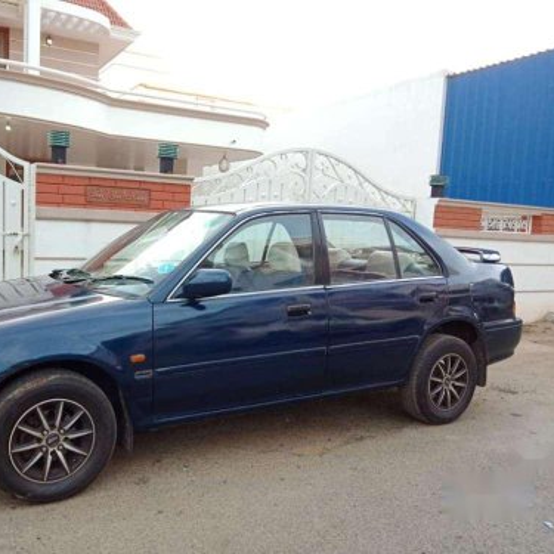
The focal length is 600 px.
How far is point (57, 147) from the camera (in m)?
6.52
